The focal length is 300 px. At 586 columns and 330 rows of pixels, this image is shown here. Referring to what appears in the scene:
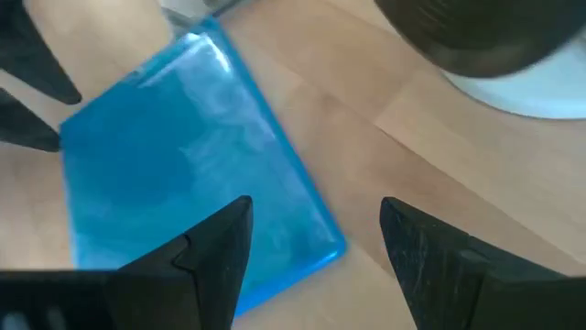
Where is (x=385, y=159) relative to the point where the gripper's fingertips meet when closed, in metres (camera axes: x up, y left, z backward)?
(0.021, -0.034, -0.031)

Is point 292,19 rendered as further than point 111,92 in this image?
No

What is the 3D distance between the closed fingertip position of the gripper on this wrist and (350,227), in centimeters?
3.1

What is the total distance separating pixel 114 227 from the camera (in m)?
0.177

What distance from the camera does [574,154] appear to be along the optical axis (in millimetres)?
115

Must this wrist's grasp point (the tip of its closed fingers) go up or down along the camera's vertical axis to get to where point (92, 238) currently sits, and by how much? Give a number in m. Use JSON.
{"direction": "down", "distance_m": 0.026}

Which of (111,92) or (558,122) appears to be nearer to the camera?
(558,122)

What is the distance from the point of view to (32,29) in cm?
19.1

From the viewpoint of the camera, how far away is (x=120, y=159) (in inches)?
7.63

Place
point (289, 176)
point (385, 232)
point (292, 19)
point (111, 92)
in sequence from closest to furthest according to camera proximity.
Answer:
point (385, 232)
point (289, 176)
point (292, 19)
point (111, 92)

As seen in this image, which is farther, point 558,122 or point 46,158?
point 46,158

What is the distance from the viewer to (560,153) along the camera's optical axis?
0.384ft

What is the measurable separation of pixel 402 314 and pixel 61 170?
0.782ft

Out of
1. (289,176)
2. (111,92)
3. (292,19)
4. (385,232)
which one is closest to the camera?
(385,232)

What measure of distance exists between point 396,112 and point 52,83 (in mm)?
205

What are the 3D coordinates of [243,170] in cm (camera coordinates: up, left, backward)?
(-0.3, 2.6, -16.2)

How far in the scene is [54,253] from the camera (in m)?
0.188

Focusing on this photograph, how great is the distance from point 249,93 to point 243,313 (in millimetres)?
118

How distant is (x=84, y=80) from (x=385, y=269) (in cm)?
26.7

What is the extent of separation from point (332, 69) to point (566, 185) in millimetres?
116

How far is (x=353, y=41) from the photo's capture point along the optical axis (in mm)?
168

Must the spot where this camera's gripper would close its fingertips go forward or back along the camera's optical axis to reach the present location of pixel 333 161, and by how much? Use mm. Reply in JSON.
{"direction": "forward", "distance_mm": 39}

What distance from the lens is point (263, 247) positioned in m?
0.144

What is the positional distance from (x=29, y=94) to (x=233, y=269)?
29.7 cm

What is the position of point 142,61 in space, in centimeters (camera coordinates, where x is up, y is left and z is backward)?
(7.9, 11.5, -22.8)

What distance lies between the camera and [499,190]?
120 mm

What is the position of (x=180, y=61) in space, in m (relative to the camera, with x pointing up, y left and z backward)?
(0.071, 0.076, -0.204)
